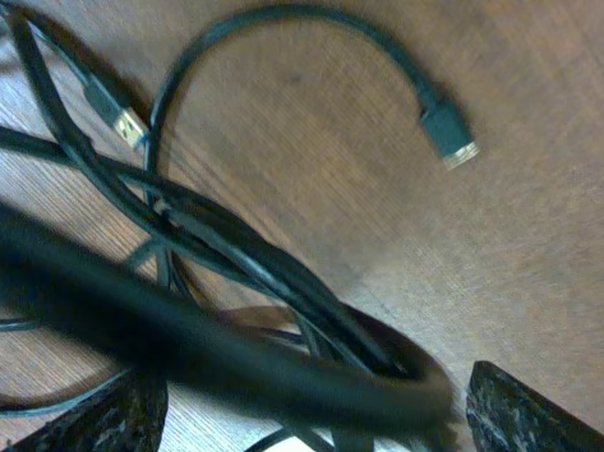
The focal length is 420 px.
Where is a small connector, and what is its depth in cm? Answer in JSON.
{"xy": [442, 119], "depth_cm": 17.3}
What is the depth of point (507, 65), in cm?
17.5
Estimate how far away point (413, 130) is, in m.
0.182
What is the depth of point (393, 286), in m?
0.198
